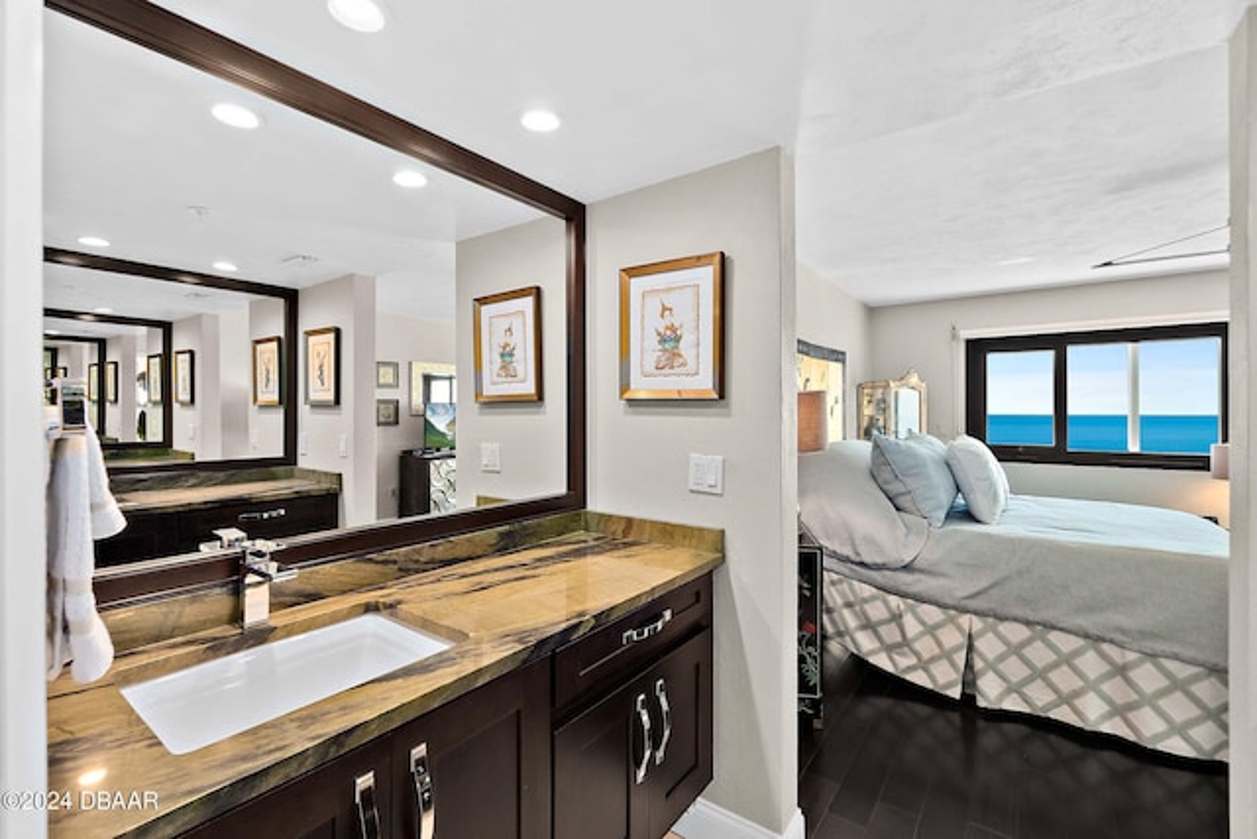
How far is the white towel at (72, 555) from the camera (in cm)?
67.9
